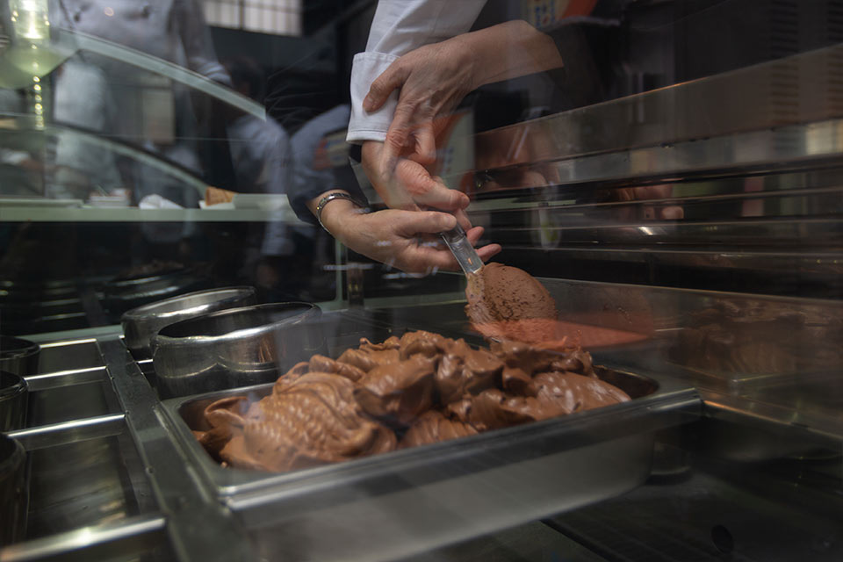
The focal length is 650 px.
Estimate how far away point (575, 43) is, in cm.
59.1
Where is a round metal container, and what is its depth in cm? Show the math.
Pixel: (234, 348)
Edges: (155, 367), (320, 327)
Size in pixels = sqrt((320 - 155)**2 + (367 - 327)**2) = 170 px
Real size ~ 16.8 cm
Depth = focal length * real size / size in pixels = 650 * 16.8 / 170 = 64.2 cm
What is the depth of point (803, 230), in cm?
54.6
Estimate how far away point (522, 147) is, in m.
0.68
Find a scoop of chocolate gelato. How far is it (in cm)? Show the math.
Pixel: (506, 297)
Edges: (466, 297), (552, 298)
Size in pixels = sqrt((552 - 466)**2 + (298 - 297)**2) = 86 px
Real size ~ 8.7 cm
Depth = focal length * real size / size in pixels = 650 * 8.7 / 86 = 65.8 cm
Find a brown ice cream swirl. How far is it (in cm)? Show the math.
Pixel: (398, 401)
Edges: (194, 433), (591, 370)
Size in pixels = sqrt((591 - 194)**2 + (433 - 370)**2) = 402 px
Real size ~ 32.9 cm
Depth = focal length * real size / size in pixels = 650 * 32.9 / 402 = 53.2 cm
